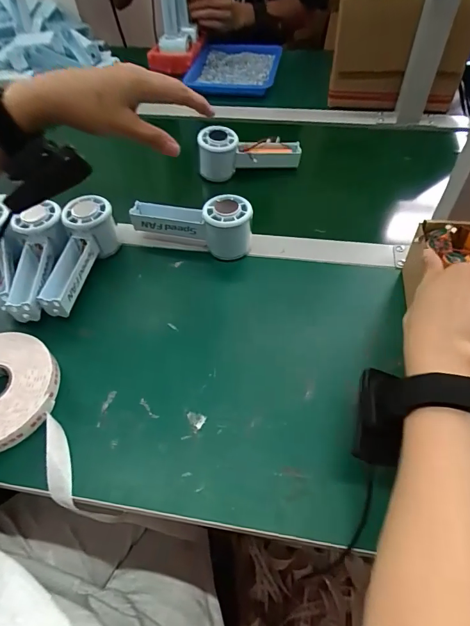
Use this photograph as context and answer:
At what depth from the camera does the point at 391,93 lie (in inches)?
26.38

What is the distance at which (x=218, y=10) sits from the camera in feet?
2.631

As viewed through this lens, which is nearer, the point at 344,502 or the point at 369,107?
the point at 344,502

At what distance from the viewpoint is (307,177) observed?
2.585 feet

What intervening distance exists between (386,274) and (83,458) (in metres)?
0.374

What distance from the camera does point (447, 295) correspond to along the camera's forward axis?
0.308 metres

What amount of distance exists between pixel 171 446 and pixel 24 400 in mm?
144

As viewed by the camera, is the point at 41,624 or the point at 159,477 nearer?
the point at 41,624

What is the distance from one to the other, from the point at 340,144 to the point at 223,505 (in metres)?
0.640

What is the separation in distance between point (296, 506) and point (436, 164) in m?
0.649

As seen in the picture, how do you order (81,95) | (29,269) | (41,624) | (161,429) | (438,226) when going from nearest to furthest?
(41,624), (81,95), (161,429), (438,226), (29,269)

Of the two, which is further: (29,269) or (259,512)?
(29,269)

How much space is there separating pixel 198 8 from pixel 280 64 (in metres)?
0.214

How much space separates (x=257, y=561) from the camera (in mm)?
700

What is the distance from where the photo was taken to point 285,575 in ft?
2.277

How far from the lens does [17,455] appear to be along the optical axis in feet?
1.139

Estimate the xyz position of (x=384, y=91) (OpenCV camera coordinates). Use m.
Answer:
(0.259, -0.383, 0.669)

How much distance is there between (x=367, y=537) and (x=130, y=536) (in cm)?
32.6

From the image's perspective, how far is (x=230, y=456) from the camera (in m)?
0.339

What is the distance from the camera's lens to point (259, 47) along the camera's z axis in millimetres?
846

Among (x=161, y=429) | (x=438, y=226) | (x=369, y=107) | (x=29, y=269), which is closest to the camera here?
(x=161, y=429)

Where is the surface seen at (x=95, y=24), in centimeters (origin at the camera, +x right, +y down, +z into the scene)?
(-37.6, -78.0, 104.3)

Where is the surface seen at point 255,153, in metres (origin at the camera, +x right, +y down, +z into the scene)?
(0.031, -0.241, 0.583)
